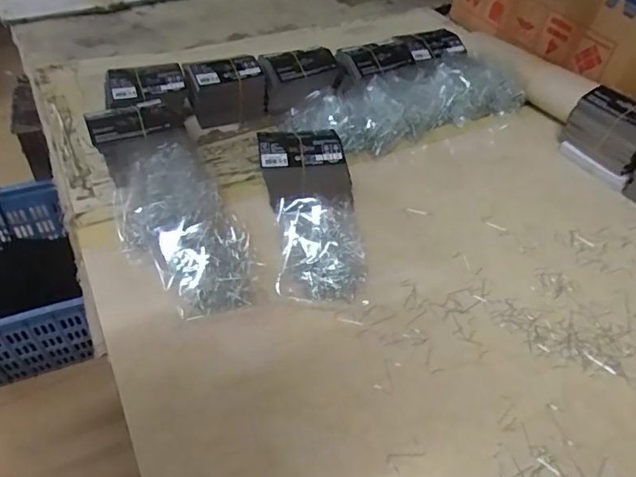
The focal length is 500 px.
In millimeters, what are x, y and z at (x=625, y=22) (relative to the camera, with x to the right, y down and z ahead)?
(443, -313, 731)

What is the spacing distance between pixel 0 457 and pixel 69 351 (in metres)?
0.239

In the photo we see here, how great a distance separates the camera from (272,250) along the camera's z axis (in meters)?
0.546

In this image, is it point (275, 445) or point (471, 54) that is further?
point (471, 54)

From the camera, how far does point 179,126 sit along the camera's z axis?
1.994ft

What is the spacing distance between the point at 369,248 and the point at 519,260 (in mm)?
171

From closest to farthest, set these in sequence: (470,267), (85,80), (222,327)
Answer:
(222,327), (470,267), (85,80)

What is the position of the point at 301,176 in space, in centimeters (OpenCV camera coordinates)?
(-1.9, -7.2, 57.0)

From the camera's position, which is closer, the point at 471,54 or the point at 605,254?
the point at 605,254

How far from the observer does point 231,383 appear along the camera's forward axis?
17.54 inches

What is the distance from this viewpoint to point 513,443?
17.29 inches

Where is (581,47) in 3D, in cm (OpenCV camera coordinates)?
(41.1, -30.0, 79.1)

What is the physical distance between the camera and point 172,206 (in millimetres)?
542

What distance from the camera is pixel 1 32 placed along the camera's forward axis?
196.4 centimetres

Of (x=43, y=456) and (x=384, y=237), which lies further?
(x=43, y=456)

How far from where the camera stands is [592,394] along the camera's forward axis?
1.571ft

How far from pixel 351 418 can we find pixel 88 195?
40.2cm

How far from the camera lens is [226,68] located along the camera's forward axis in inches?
26.40

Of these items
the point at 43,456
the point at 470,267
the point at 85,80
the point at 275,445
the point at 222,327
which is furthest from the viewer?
the point at 43,456

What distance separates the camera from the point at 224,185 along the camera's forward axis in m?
0.630

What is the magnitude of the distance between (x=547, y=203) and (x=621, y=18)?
0.322 m

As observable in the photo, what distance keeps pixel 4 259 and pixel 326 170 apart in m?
1.078

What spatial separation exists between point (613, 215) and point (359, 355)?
1.297 feet
